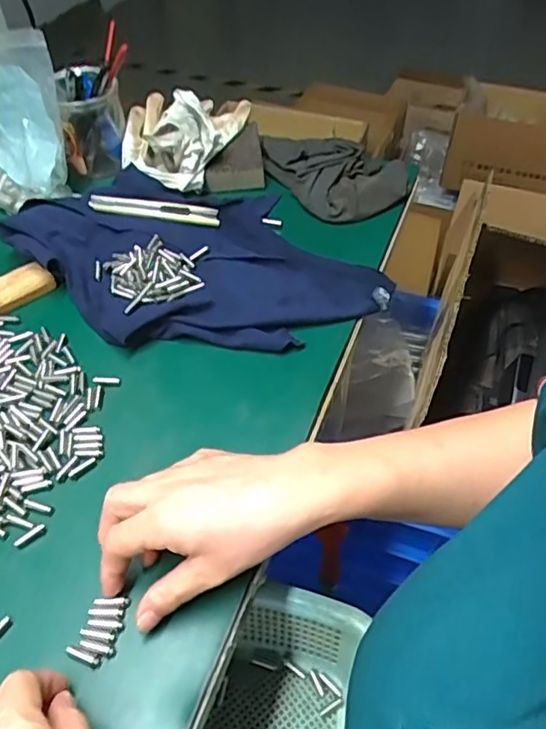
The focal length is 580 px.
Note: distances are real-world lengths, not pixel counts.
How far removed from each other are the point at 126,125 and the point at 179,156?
92 millimetres

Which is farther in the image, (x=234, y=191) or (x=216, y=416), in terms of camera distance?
(x=234, y=191)

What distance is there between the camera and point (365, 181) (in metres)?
0.62

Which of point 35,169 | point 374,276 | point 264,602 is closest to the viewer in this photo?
point 264,602

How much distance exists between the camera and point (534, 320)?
78.2 centimetres

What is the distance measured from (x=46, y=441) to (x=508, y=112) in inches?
51.84

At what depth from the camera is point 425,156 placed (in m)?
1.60

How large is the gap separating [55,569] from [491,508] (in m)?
0.27

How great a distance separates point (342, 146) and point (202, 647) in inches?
20.35

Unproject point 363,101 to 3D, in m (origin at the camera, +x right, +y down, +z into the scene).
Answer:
(0.221, -0.645, 1.419)

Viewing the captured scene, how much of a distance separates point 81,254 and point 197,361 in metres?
0.17

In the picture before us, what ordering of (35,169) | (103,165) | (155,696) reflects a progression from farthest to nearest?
(103,165) → (35,169) → (155,696)

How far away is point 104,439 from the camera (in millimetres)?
434

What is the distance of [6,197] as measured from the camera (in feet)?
2.02

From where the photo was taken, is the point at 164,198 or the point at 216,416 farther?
the point at 164,198

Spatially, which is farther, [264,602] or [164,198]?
[164,198]

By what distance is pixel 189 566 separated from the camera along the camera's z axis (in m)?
0.33

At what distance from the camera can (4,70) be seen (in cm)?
58.4

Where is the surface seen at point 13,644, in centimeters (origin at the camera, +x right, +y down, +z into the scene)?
(-15.5, 16.7, 34.5)

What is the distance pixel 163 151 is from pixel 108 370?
0.27 m

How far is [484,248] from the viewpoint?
0.80 m

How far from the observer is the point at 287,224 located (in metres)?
0.60

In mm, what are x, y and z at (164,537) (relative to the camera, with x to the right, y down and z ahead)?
(-60, 96, 321)
